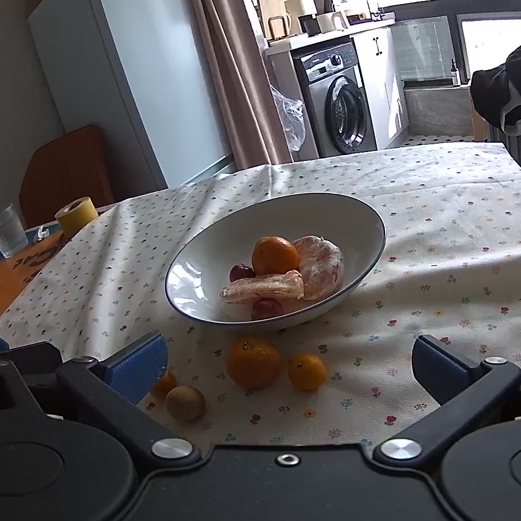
Would an on-camera flash light the yellow tape roll more strongly than the small orange at (251, 361)? Return JSON. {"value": "no"}
Rebuilding this photo as paper cutout layers, should the yellow tape roll be placed behind the small orange at (251, 361)? Return JSON. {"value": "yes"}
Which side of the yellow tape roll, left or right from the camera's view, can a gripper come in from sideways with no risk of bumping the small orange at (251, 361)? Return JSON. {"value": "left"}
Suppose a straight sweep across the picture passes the yellow tape roll and then the small orange at (251, 361). Does it end on the left or right side? Return JSON. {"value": "right"}
